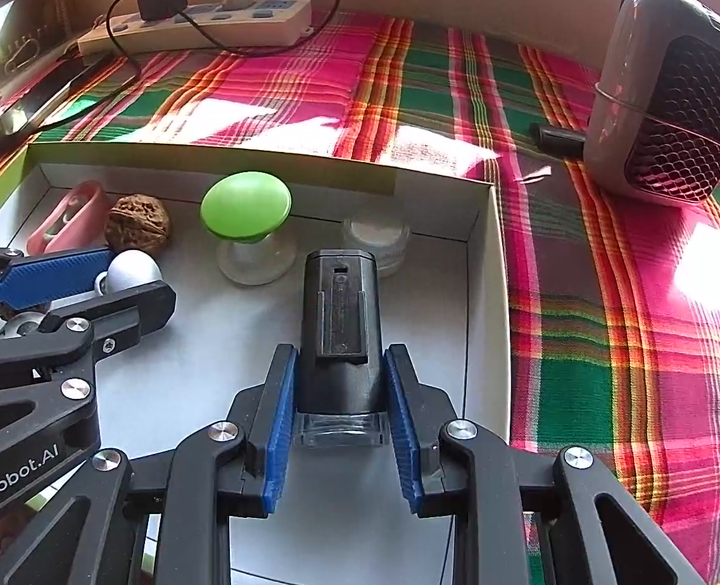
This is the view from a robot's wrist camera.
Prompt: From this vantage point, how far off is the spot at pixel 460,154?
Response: 0.205 m

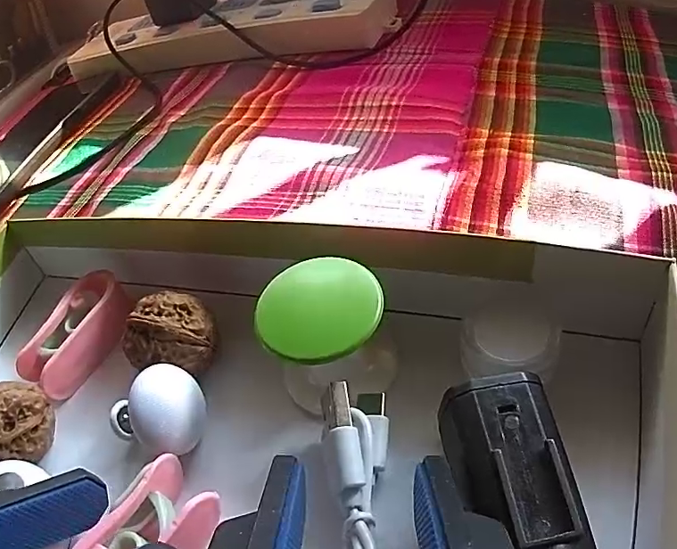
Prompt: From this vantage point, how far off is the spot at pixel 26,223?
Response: 0.197 m

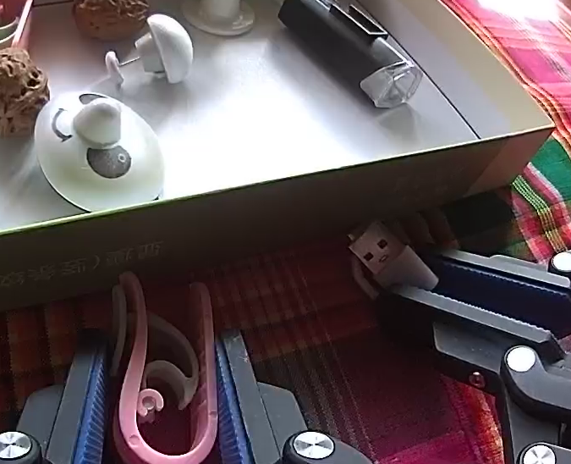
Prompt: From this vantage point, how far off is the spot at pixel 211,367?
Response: 0.118 m

